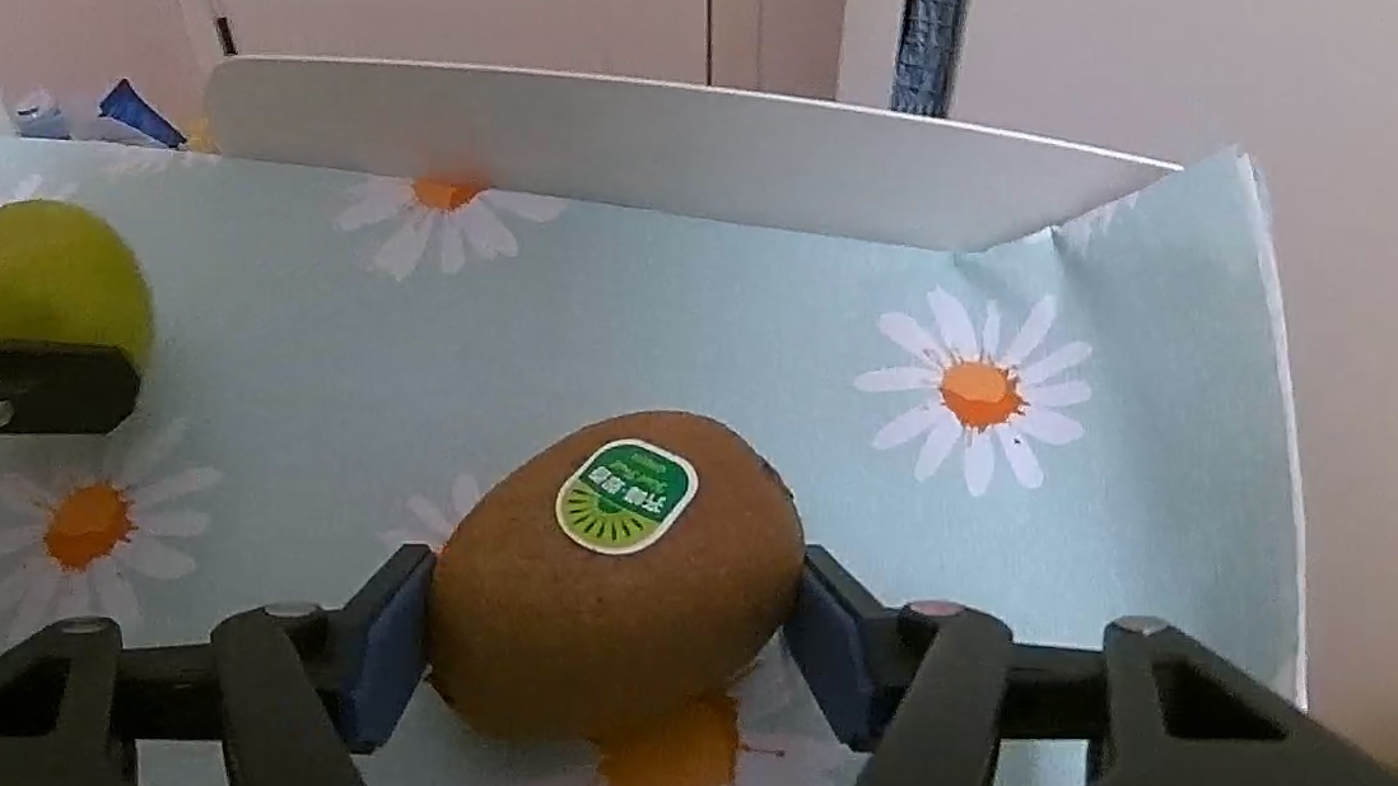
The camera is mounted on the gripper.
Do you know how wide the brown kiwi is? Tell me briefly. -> The width of the brown kiwi is 2.2 inches.
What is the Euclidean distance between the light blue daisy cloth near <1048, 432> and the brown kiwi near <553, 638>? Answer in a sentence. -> Measured in 3D, the distance from the light blue daisy cloth near <1048, 432> to the brown kiwi near <553, 638> is 4.9 inches.
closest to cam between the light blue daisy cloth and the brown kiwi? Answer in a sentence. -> When the light blue daisy cloth and the brown kiwi are compared by distance to the camera, the closer is the brown kiwi.
